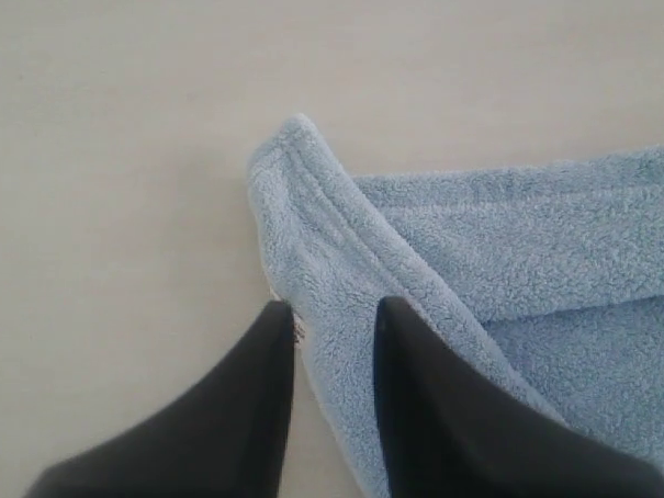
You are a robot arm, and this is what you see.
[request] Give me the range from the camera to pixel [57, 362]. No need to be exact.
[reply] approx. 30 centimeters
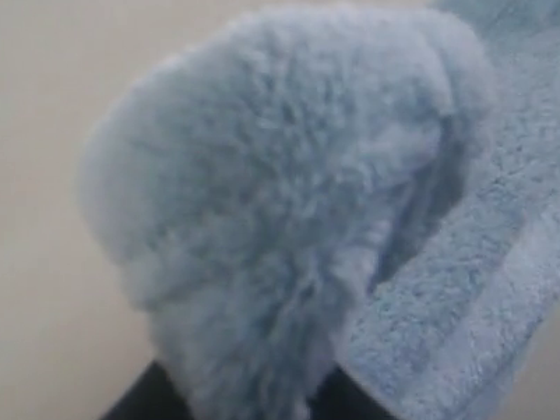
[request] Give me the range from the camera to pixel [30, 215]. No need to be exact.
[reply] approx. 47 centimeters
